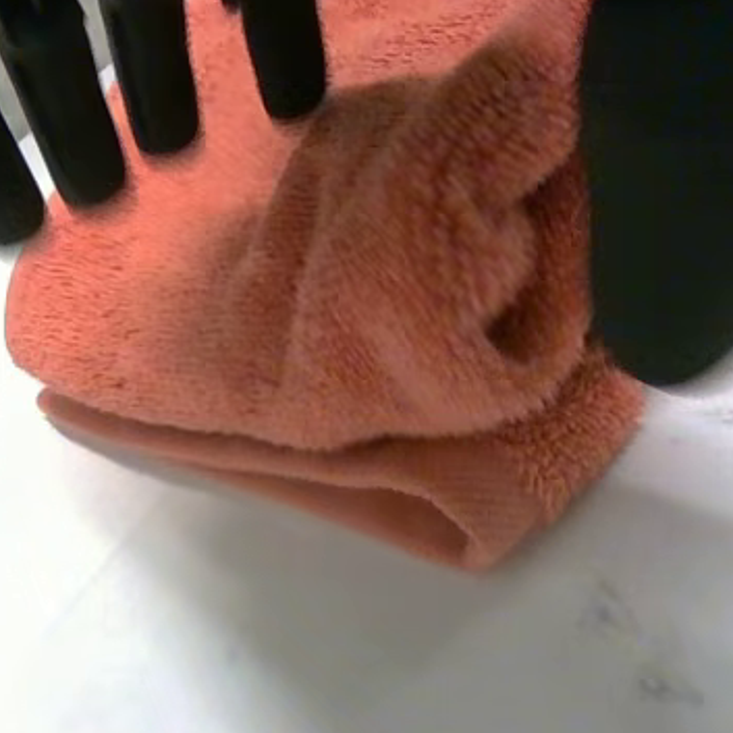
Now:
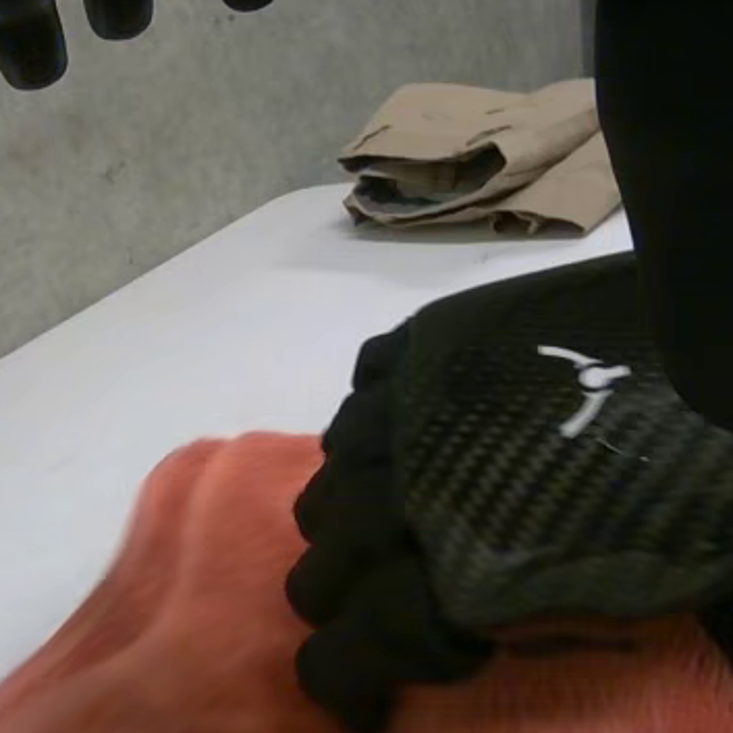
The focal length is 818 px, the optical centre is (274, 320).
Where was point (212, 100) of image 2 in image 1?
out of view
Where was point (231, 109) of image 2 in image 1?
out of view
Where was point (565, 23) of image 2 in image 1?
out of view
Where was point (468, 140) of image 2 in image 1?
out of view
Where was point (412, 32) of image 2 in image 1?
out of view
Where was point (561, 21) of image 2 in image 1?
out of view
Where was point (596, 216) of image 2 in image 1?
out of view
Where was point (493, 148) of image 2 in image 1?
out of view
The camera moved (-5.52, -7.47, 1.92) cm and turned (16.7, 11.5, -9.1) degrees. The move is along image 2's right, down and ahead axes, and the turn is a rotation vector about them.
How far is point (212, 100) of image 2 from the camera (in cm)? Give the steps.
In image 1: out of view, so can't triangulate
Depth ≈ 90.4 cm
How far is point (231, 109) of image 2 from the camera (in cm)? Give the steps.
In image 1: out of view, so can't triangulate
Depth ≈ 92.5 cm
